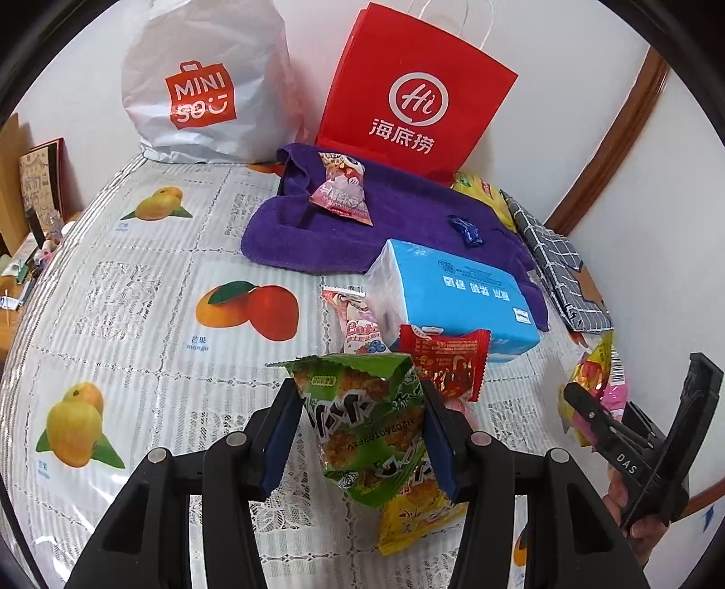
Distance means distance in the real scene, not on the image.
Say how far the spot at (422, 475) is from the spot at (337, 302). Tell me briefly.
=> Estimated: 141mm.
Length of the straight line joining the spot at (360, 307) and the spot at (509, 345)? Tell me briefly.
=> I'd say 139mm.
From the camera's viewpoint, is the spot at (180, 167) closer in than the spot at (509, 345)? Return a boolean.
=> false
Need depth of the spot at (327, 490) from the camera. Tell me briefly.
=> The spot at (327, 490) sits about 148mm away.
In three-dimensional space, how far apart are the spot at (180, 167) and the spot at (215, 410)? Tell me briefly.
=> Roughly 324mm.
Which of these two is further from the camera: the spot at (337, 302), the spot at (215, 410)? Tell me briefly.
=> It's the spot at (337, 302).
Is the camera closer to the spot at (360, 307) than to the spot at (422, 475)? Return a boolean.
=> false
